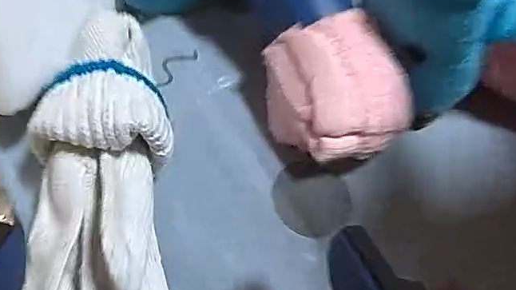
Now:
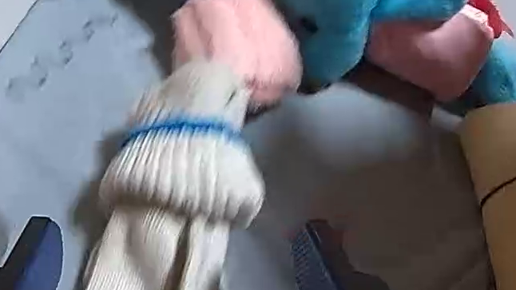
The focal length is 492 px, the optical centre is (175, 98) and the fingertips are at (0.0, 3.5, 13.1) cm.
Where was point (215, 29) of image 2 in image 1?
[315, 69]
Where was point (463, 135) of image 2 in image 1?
out of view
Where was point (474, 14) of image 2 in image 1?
out of view
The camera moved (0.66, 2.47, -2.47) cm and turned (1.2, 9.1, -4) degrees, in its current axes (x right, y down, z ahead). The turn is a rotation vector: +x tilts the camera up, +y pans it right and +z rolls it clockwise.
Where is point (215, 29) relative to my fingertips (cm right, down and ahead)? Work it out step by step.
Match in image 1: (315, 69)
Lens distortion: small
Corrected for the turn = (315, 69) rotated by (-1.2, -9.1, 4) degrees = (235, 87)
Parallax in y = 87 - 29 = 58 px
Pixels from centre = 87 - 98 = -11 px
Depth = (focal length · move down - pixels from centre · move ahead) / parallax = (492 · 2.47 - (-11) · (-2.47)) / 58 = (1215.24 - 27.17) / 58 = 1188.07 / 58 = 20.5 cm
Right of the camera = (x - centre x) · depth / focal length = (215 - 175) · 20.5 / 492 = 1.7 cm
Down from the camera = (y - centre y) · depth / focal length = (29 - 98) · 20.5 / 492 = -2.9 cm
Offset = (right, down, depth) - fingertips = (1.7, -2.9, 20.5) - (0.0, 3.5, 13.1) = (1.7, -6.4, 7.4) cm
Is that point where the fingertips would close? no
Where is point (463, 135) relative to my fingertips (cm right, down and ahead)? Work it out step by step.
Match in image 1: out of view, so can't triangulate
Depth by eye ≈ 20.4 cm
Right of the camera ≈ 13.6 cm
Down from the camera ≈ 1.7 cm
Offset = (right, down, depth) - fingertips = (13.6, 1.7, 20.4) - (0.0, 3.5, 13.1) = (13.6, -1.8, 7.3) cm
Is that point where the fingertips would close? no
